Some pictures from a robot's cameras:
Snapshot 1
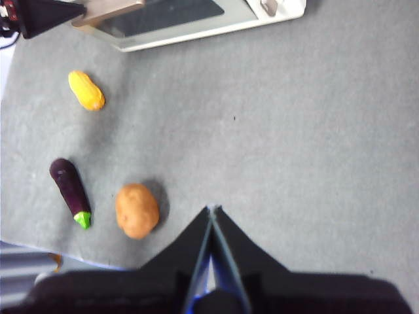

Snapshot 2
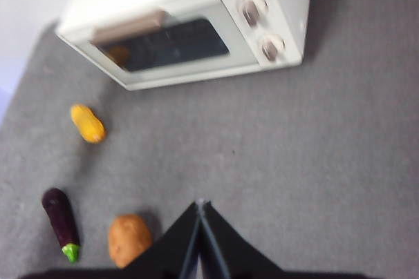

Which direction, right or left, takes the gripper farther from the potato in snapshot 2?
right
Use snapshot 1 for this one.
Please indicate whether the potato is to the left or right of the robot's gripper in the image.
left
